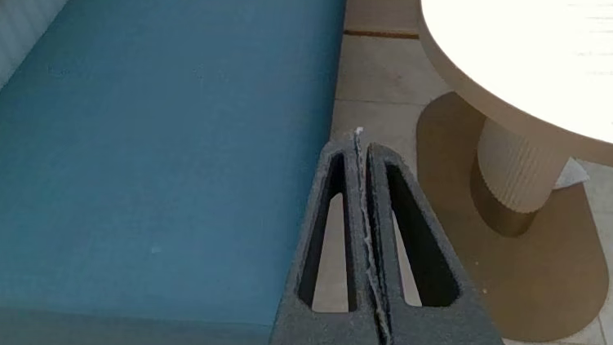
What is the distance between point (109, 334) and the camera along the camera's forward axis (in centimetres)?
57.0

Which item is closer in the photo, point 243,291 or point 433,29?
point 433,29

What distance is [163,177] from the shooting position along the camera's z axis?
0.651m

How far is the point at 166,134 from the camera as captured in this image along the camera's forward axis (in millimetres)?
701

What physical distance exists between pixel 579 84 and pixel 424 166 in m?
0.902

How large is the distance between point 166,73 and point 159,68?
0.016 metres

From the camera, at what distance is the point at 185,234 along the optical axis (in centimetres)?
59.7

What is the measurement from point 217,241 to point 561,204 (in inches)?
35.17

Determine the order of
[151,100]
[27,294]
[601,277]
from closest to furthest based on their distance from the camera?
[27,294] < [151,100] < [601,277]

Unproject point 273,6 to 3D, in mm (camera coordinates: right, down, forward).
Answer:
(-59, -282, 901)

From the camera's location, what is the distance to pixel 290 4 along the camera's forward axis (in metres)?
0.907

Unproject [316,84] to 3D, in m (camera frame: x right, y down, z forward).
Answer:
(0.013, -0.128, 0.773)

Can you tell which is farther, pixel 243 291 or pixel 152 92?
pixel 152 92

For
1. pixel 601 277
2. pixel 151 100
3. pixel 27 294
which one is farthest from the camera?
pixel 601 277

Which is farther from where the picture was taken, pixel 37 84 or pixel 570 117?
pixel 37 84

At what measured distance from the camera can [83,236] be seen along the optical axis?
23.33 inches

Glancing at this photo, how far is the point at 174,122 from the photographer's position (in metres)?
0.715

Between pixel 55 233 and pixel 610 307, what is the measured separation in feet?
3.314

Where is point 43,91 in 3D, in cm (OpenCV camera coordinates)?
(-38.2, -11.7, 76.1)

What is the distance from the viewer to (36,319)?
550 mm

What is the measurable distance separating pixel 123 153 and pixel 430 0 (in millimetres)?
438

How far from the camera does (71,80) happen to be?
77.8 centimetres

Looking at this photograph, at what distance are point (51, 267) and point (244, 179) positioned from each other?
0.234 metres
